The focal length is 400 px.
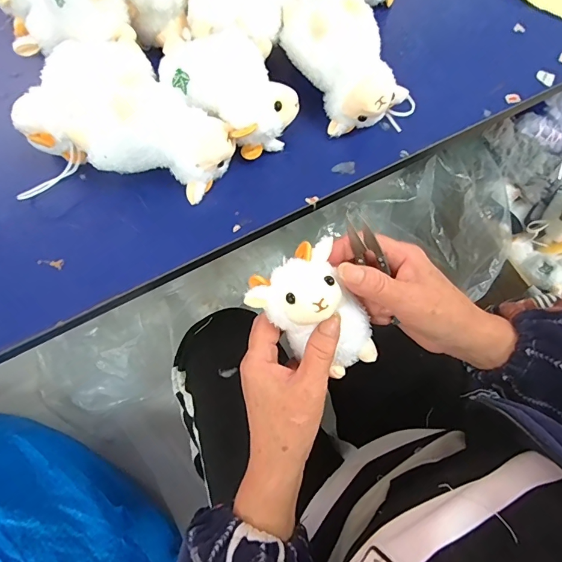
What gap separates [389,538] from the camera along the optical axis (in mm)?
228

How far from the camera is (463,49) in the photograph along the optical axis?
0.390 m

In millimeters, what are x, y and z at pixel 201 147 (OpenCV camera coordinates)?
(-62, -103, 307)

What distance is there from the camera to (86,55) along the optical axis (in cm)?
33.3

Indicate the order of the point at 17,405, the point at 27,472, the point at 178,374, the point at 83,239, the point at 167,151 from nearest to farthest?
the point at 167,151, the point at 83,239, the point at 178,374, the point at 27,472, the point at 17,405

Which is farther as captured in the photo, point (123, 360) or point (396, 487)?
point (123, 360)

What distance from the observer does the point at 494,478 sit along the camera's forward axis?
0.237 metres

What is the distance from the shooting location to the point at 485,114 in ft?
1.173

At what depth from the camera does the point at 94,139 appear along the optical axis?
0.300m

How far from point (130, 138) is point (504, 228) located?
22.10 inches

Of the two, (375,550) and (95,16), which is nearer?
(375,550)

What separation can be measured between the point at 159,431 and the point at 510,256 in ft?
2.317

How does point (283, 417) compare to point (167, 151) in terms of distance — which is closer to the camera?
point (283, 417)

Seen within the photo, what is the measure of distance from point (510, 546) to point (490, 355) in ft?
0.411

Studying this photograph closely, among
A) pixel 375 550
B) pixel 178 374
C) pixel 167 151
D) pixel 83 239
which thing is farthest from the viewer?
pixel 178 374

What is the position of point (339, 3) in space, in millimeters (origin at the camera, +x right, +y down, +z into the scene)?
(45, -214, 305)

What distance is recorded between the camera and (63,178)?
0.350 meters

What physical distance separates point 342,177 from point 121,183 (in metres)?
0.193

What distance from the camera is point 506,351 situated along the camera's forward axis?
28.9 cm

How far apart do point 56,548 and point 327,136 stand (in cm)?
61.5

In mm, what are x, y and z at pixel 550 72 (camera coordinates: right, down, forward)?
(252, -195, 371)

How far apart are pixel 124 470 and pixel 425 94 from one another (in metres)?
0.802

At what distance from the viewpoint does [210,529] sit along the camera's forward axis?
26.3 centimetres
